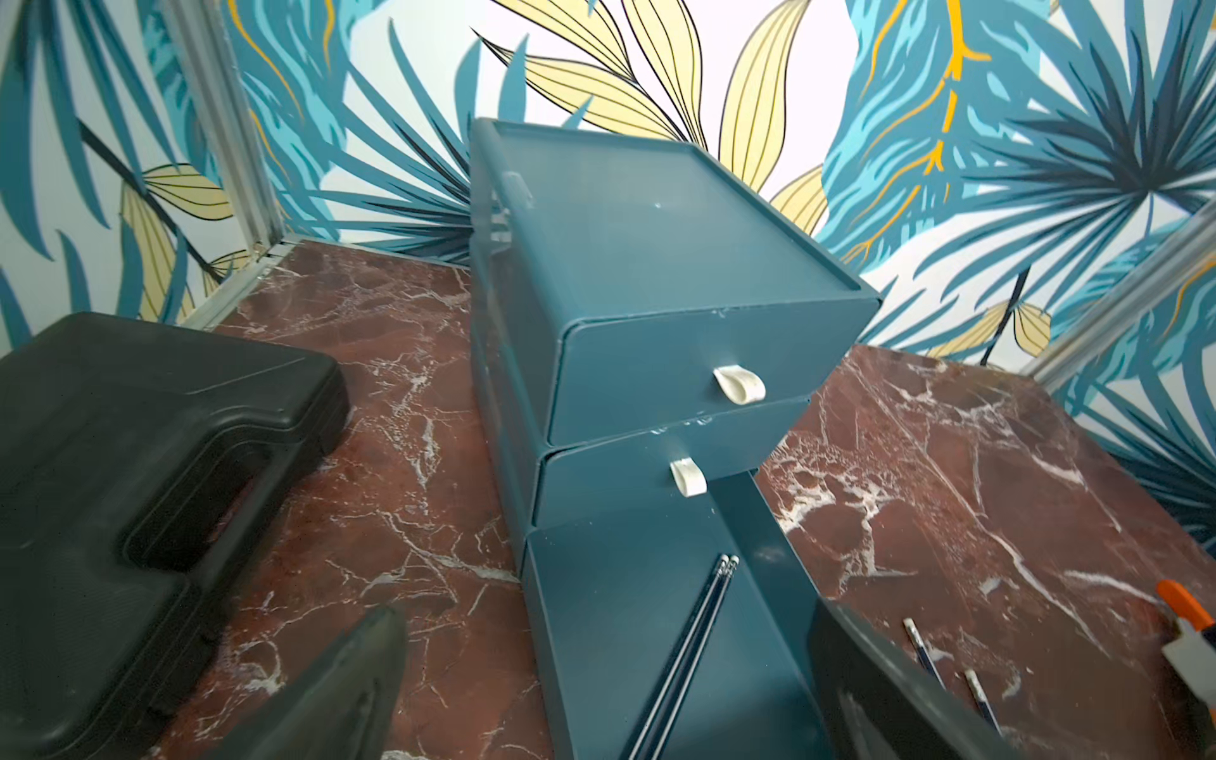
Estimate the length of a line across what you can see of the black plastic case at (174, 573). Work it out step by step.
Real size ≈ 23.3 cm
Opposite edges: (174, 327), (174, 710)
Apparent size = 710 - 327 = 383 px
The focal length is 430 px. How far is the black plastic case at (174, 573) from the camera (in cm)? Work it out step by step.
Distance from the camera = focal length · real size / apparent size = 430 · 23.3 / 383 = 26.2 cm
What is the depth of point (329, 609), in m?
0.273
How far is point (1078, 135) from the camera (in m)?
0.506
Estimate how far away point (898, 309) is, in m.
0.655
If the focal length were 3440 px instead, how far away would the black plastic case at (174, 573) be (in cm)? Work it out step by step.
Distance from the camera = focal length · real size / apparent size = 3440 · 23.3 / 383 = 209.3 cm
